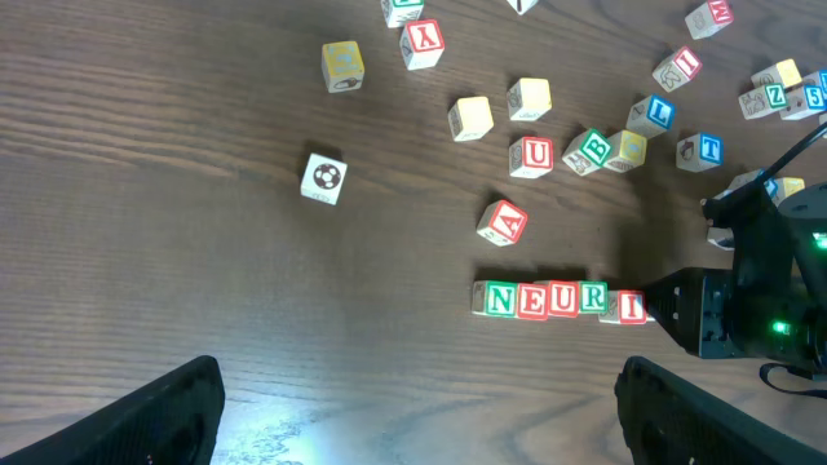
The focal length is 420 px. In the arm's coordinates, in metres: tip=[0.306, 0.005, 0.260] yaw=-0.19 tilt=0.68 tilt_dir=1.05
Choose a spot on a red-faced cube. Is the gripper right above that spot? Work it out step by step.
Red-faced cube: pixel (533, 149)
Going straight down, the gripper lands at: (332, 328)
Error right in the picture ≈ 0.172 m
Error up in the picture ≈ 0.163 m
Picture right, in the arm's axes = (cos(yaw), sin(yaw)) = (cos(-0.19), sin(-0.19)) = (0.982, -0.189)
Picture up, in the arm's axes = (-sin(yaw), cos(yaw)) = (0.189, 0.982)
Move = error right · picture right + error up · picture up = 0.172 · (0.982, -0.189) + 0.163 · (0.189, 0.982) = (0.200, 0.128) m
Goal = tip + move = (0.306, 0.005) + (0.200, 0.128) = (0.506, 0.133) m
Distance to move = √(0.200² + 0.128²) = 0.237 m
Lined up (within 0.02 m)? 0.237 ≥ 0.02, so no
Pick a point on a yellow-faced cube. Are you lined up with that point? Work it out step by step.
Yellow-faced cube: pixel (343, 66)
Going straight down, the gripper lands at: (332, 328)
Error right in the picture ≈ -0.004 m
Error up in the picture ≈ 0.218 m
Picture right, in the arm's axes = (cos(yaw), sin(yaw)) = (cos(-0.19), sin(-0.19)) = (0.982, -0.189)
Picture up, in the arm's axes = (-sin(yaw), cos(yaw)) = (0.189, 0.982)
Move = error right · picture right + error up · picture up = -0.004 · (0.982, -0.189) + 0.218 · (0.189, 0.982) = (0.037, 0.215) m
Goal = tip + move = (0.306, 0.005) + (0.037, 0.215) = (0.343, 0.220) m
Distance to move = √(0.037² + 0.215²) = 0.218 m
Lined up (within 0.02 m)? 0.218 ≥ 0.02, so no
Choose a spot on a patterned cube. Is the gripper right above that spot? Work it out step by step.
Patterned cube: pixel (504, 221)
Going straight down, the gripper lands at: (332, 328)
Error right in the picture ≈ 0.142 m
Error up in the picture ≈ 0.093 m
Picture right, in the arm's axes = (cos(yaw), sin(yaw)) = (cos(-0.19), sin(-0.19)) = (0.982, -0.189)
Picture up, in the arm's axes = (-sin(yaw), cos(yaw)) = (0.189, 0.982)
Move = error right · picture right + error up · picture up = 0.142 · (0.982, -0.189) + 0.093 · (0.189, 0.982) = (0.157, 0.064) m
Goal = tip + move = (0.306, 0.005) + (0.157, 0.064) = (0.463, 0.069) m
Distance to move = √(0.157² + 0.064²) = 0.170 m
Lined up (within 0.02 m)? 0.170 ≥ 0.02, so no
